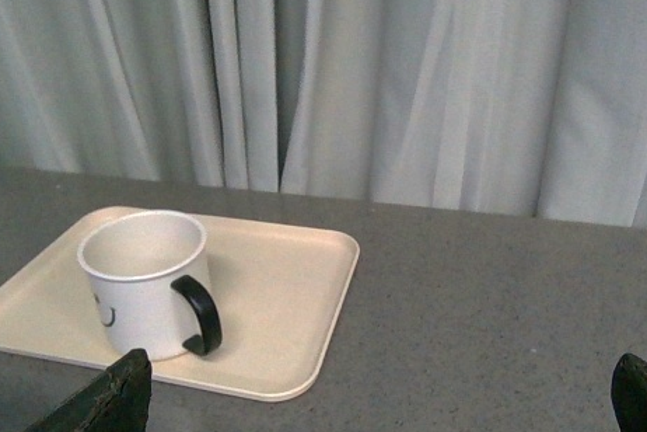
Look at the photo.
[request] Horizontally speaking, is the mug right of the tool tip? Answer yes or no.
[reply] no
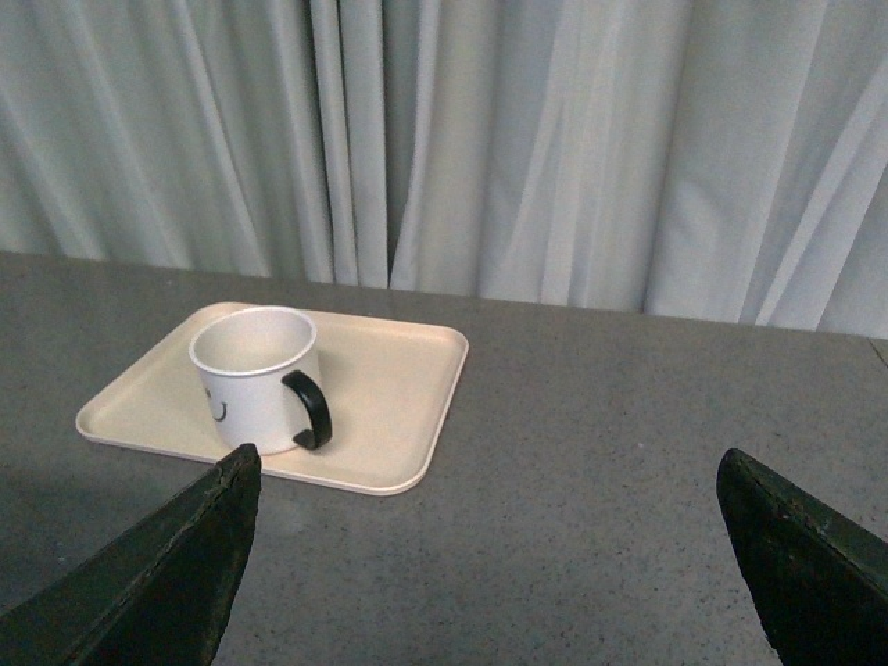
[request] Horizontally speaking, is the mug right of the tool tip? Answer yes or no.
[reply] no
